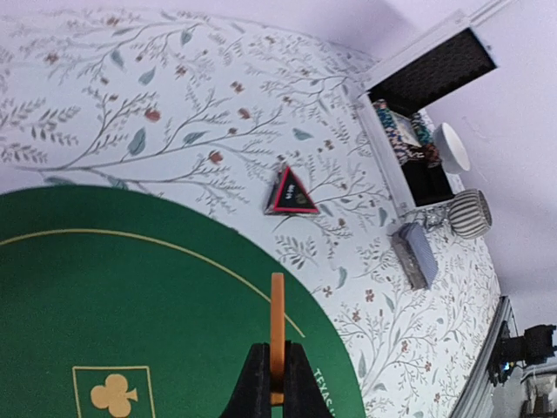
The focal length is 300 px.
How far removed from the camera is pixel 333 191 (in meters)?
0.36

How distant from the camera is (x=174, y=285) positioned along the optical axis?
0.697 ft

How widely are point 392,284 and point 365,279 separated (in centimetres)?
5.6

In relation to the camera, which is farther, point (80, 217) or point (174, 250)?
point (174, 250)

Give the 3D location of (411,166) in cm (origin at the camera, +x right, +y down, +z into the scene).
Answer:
(23.6, -6.7, 47.9)

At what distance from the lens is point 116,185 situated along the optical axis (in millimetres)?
214

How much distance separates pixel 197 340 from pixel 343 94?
1.396ft

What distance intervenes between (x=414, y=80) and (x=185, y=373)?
512mm

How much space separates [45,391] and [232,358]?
14.6 cm

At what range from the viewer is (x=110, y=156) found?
21.9cm

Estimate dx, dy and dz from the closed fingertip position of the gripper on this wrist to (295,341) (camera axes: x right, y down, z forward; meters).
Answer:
(0.018, 0.073, 0.157)

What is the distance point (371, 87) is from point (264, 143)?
23.5cm

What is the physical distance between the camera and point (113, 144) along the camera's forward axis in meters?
0.22

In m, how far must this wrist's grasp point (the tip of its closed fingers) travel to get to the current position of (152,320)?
0.14

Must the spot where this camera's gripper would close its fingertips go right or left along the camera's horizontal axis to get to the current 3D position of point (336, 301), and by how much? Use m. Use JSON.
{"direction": "right", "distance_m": 0.063}

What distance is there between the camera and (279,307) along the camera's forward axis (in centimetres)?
9.9

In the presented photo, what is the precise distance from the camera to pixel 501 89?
58.1 centimetres

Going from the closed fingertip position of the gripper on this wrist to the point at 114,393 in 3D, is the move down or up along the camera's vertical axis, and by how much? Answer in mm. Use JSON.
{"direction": "down", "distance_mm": 78}

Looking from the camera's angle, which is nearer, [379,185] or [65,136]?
[65,136]

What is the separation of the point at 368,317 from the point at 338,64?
0.43m

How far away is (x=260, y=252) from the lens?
0.874 feet

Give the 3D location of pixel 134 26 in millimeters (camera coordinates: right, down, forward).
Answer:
(-165, -208, 276)

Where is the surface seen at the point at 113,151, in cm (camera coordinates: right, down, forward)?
(-13.6, -4.5, 22.2)

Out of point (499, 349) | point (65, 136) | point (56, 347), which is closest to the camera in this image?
point (56, 347)

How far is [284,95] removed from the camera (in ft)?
1.22

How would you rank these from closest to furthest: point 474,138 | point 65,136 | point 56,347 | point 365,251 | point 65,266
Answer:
point 56,347 → point 65,266 → point 65,136 → point 365,251 → point 474,138

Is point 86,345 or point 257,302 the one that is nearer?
point 86,345
